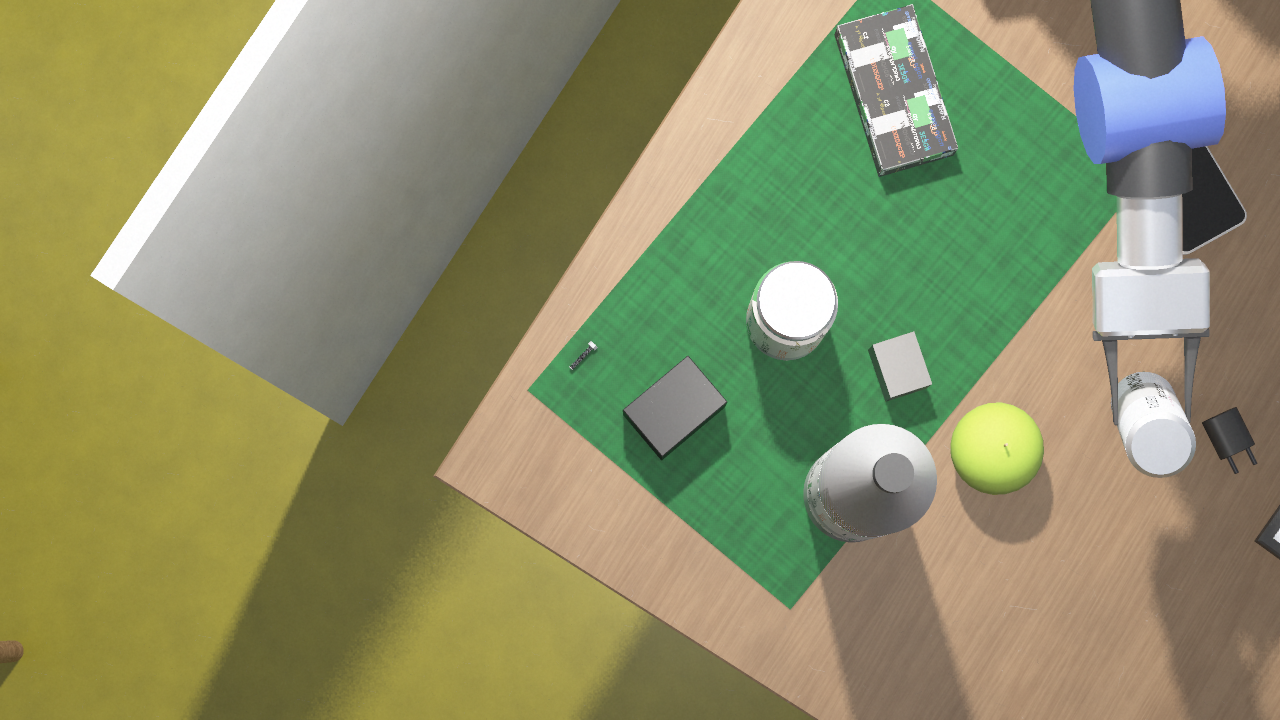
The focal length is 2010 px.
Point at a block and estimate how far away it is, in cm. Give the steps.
Pixel: (899, 366)
Opposite edges: (890, 339), (908, 393)
Apparent span = sqrt((908 - 890)**2 + (393 - 339)**2) = 57 px
Physical span ~ 5.1 cm
Distance from the camera = focal length * physical span / apparent span = 2010 * 5.1 / 57 = 179.8 cm
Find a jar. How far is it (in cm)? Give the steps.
Pixel: (791, 310)
Opposite edges: (756, 287), (826, 333)
Apparent span = sqrt((826 - 756)**2 + (333 - 287)**2) = 84 px
Physical span ~ 7.2 cm
Distance from the camera = focal length * physical span / apparent span = 2010 * 7.2 / 84 = 172.3 cm
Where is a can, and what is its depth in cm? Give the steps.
Pixel: (1153, 425)
Opposite edges: (1120, 435), (1184, 413)
Apparent span = sqrt((1184 - 1120)**2 + (435 - 413)**2) = 68 px
Physical span ~ 5.1 cm
Distance from the camera = focal length * physical span / apparent span = 2010 * 5.1 / 68 = 150.8 cm
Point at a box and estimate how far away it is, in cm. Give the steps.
Pixel: (674, 407)
Opposite edges: (641, 435), (708, 379)
Apparent span = sqrt((708 - 641)**2 + (435 - 379)**2) = 87 px
Physical span ~ 7.8 cm
Distance from the camera = focal length * physical span / apparent span = 2010 * 7.8 / 87 = 180.2 cm
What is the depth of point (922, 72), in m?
1.853
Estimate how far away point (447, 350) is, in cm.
266.0
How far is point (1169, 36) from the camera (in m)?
1.507
